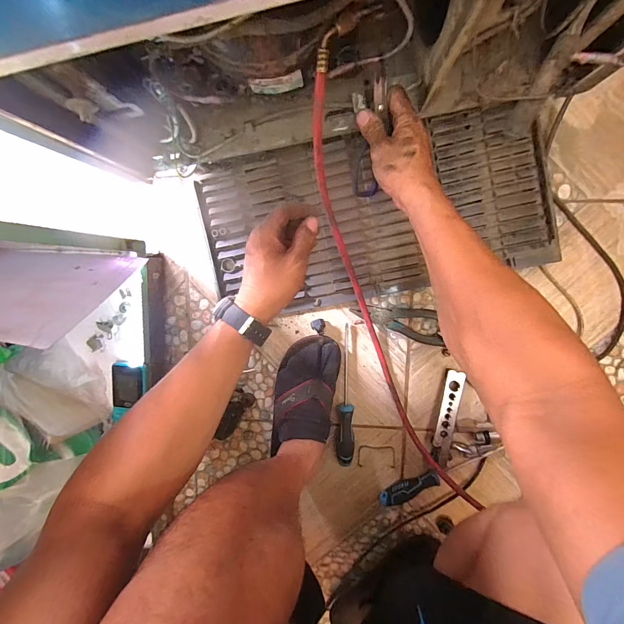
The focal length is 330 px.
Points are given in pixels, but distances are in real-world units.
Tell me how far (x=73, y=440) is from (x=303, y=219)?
413mm

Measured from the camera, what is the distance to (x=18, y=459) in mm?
382

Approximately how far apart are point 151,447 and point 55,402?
0.267 meters

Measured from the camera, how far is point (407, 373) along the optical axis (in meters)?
0.587

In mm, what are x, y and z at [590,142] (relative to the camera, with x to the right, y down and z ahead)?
(433, -264, 513)

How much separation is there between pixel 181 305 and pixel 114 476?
36.4 cm

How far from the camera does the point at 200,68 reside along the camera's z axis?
40.8 cm

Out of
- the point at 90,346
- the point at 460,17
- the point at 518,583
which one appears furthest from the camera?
the point at 90,346

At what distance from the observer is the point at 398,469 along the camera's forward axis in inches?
24.16

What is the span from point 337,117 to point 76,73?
0.293 m

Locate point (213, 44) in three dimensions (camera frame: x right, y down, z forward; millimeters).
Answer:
(-96, -261, 322)

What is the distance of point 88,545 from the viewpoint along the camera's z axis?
0.254m

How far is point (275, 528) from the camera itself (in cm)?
29.7

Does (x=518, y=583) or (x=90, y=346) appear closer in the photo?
(x=518, y=583)

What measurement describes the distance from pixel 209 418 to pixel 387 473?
1.359ft

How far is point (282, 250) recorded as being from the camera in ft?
1.169

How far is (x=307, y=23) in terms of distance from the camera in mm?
268

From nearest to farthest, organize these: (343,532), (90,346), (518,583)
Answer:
(518,583), (90,346), (343,532)

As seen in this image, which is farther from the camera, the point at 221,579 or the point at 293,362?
the point at 293,362

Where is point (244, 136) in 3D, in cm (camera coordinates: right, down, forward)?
(-9.4, -24.5, 46.0)

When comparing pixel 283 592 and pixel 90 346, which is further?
pixel 90 346

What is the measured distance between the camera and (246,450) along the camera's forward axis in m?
0.635

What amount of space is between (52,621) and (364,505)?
53.4 cm
